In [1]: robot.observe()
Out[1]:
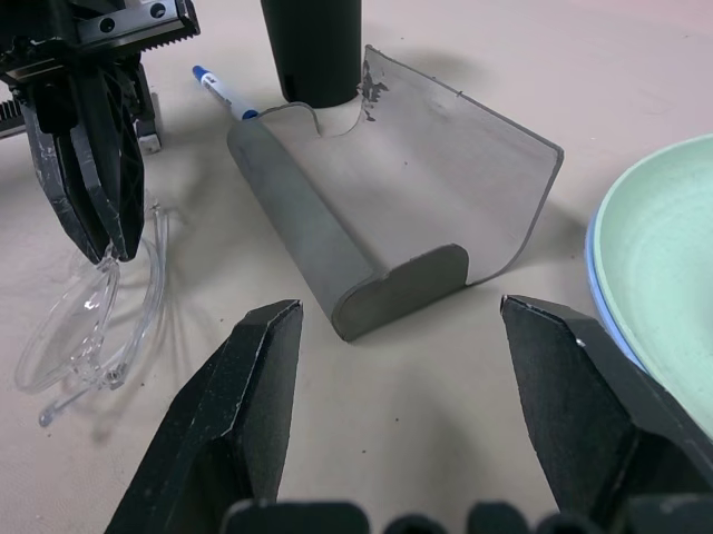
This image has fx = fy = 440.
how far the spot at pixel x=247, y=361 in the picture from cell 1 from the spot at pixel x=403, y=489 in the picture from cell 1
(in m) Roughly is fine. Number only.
0.08
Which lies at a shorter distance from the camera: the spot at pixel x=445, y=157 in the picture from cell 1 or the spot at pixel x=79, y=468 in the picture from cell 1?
spot at pixel x=79, y=468 in the picture from cell 1
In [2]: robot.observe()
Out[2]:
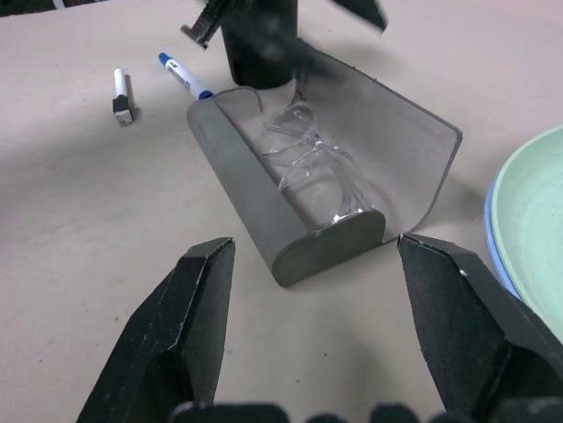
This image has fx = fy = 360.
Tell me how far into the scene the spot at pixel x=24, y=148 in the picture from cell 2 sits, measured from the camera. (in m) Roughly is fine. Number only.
0.26
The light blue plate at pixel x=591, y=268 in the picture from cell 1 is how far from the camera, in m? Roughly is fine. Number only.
0.14
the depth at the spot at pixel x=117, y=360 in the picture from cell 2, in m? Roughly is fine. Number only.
0.06
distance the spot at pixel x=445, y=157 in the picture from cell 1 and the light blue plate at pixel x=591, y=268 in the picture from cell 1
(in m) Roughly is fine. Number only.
0.09
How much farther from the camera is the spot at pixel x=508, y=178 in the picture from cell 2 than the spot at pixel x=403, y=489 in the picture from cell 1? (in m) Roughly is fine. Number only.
0.04
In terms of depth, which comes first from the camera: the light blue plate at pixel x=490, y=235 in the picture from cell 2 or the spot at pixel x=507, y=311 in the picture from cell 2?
spot at pixel x=507, y=311 in the picture from cell 2
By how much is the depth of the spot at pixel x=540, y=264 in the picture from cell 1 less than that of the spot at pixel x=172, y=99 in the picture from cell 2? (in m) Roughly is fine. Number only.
0.12
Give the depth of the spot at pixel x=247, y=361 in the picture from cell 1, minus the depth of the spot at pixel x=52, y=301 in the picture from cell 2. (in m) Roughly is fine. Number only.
-0.09
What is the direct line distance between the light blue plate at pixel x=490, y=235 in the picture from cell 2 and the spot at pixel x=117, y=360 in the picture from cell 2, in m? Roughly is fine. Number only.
0.14
